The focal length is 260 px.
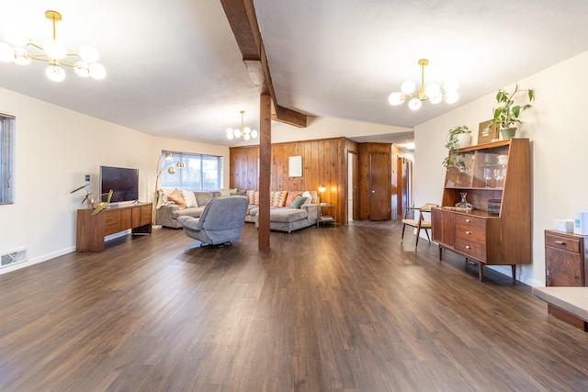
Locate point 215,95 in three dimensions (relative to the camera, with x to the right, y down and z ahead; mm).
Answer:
(-1555, -1982, 5160)

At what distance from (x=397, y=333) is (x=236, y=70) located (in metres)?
4.27

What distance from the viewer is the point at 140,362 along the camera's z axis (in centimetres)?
167

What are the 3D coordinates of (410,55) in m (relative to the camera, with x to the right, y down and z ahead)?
(1.33, -1.61, 2.98)

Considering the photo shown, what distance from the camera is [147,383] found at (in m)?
1.49

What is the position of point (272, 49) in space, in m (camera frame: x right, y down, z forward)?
(-0.29, -1.97, 3.50)

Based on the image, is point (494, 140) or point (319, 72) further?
point (319, 72)

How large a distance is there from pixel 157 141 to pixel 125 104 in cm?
258

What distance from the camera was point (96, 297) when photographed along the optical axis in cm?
261

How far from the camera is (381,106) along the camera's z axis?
16.2 ft

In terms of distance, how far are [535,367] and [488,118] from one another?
125 inches

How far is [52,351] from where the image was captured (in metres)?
1.78

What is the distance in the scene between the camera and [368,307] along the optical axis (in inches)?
96.8

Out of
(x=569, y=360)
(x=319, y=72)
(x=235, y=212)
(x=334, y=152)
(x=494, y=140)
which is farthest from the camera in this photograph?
(x=334, y=152)

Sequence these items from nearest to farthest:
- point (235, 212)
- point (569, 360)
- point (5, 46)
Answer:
point (569, 360) < point (5, 46) < point (235, 212)

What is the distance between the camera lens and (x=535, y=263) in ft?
9.75

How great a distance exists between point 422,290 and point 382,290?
0.43m

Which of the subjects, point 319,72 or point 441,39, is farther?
point 319,72

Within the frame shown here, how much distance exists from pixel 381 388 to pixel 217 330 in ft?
4.10

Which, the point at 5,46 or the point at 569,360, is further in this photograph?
the point at 5,46

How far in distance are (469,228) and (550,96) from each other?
1634mm

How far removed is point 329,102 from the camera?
529cm

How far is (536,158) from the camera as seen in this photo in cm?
296
